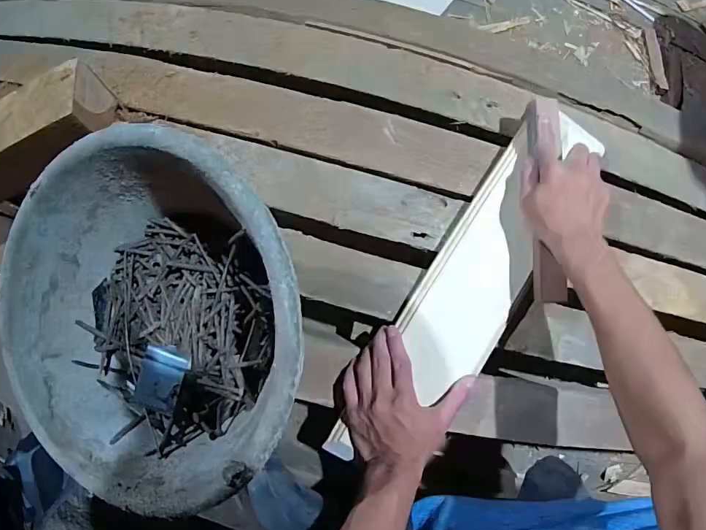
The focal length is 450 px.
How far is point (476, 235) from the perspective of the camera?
46.6 centimetres

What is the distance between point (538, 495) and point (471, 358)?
0.577ft

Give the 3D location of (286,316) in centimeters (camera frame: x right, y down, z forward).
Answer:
(-4.5, 3.3, 29.4)

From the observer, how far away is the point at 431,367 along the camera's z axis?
44.8 cm

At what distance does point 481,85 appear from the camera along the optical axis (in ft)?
1.69

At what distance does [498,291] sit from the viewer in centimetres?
46.0

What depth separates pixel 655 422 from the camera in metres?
0.27

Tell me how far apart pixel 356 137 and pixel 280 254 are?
0.852 feet

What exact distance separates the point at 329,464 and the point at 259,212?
36.3 centimetres

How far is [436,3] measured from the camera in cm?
56.6

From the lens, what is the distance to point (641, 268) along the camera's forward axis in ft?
1.61

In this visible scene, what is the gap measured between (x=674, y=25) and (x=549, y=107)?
55.6cm

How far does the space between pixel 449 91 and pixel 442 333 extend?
0.29 meters

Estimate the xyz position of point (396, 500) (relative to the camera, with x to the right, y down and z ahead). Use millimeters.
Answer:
(26, 216, 376)

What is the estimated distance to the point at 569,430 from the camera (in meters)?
0.47

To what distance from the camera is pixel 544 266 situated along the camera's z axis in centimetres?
44.3

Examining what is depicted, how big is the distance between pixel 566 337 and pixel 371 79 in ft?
1.28

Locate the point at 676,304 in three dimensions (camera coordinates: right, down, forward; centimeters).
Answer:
(42.5, 5.7, 48.3)
